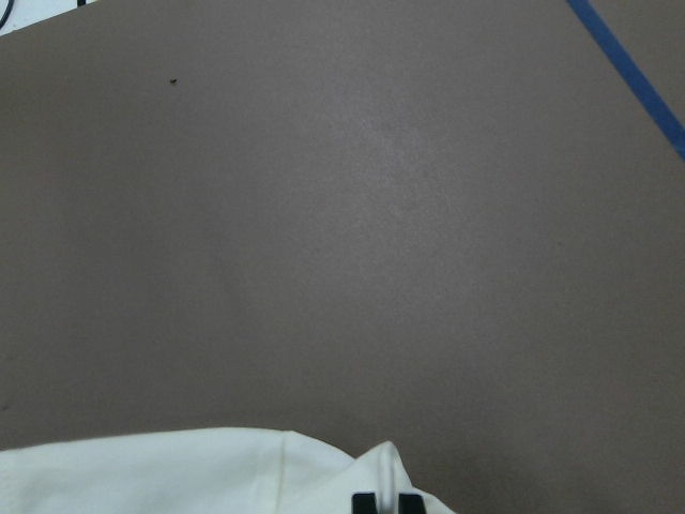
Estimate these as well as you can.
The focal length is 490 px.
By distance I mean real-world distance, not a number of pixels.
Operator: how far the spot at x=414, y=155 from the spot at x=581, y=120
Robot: They're about 85 millimeters apart.
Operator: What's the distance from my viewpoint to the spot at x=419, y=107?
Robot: Close to 261 millimeters.
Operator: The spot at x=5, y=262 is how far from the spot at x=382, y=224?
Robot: Best guess: 198 millimeters.
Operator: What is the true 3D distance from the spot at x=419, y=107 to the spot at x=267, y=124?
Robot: 82 millimeters
